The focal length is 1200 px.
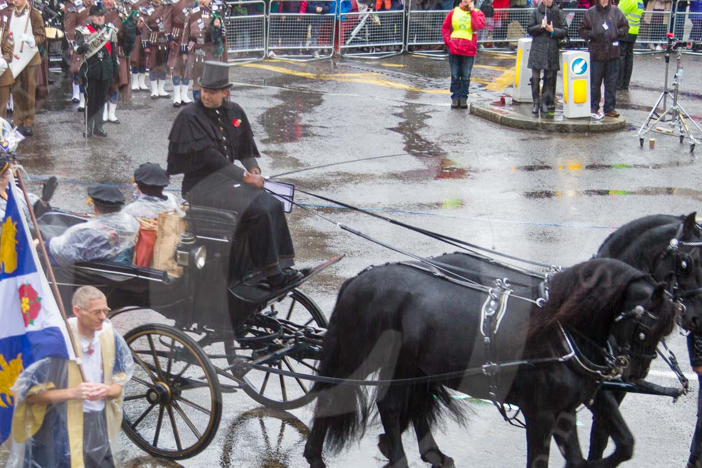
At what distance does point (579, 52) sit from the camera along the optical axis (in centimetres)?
1899

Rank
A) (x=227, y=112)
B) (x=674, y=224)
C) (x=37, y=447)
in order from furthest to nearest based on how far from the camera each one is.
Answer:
(x=227, y=112) > (x=674, y=224) > (x=37, y=447)

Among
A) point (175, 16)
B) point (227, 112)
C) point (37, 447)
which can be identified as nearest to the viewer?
point (37, 447)

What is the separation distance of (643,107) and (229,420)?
1465 cm

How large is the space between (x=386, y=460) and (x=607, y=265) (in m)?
2.06

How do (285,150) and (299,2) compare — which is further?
(299,2)

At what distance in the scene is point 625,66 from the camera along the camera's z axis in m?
22.4

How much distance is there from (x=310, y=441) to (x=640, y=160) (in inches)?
431

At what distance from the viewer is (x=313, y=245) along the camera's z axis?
1204 centimetres

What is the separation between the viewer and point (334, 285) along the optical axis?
10884 mm

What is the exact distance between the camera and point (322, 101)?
20243mm

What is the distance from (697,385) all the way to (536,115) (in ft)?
34.8

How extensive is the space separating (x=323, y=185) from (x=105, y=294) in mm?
7241

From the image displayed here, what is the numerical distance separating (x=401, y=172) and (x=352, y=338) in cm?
863

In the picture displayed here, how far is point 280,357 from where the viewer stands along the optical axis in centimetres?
752

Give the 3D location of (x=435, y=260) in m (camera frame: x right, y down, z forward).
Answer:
(0.53, 0.16, 7.56)

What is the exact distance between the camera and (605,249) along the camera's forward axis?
7150 mm

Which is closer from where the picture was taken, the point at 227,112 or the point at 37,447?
the point at 37,447

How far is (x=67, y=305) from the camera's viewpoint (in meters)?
7.83

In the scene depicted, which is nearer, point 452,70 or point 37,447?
point 37,447

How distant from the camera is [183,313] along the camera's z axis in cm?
777

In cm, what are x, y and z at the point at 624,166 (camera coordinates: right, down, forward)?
(373, -92, 1672)

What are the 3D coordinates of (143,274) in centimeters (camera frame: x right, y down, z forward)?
(-131, 26, 754)
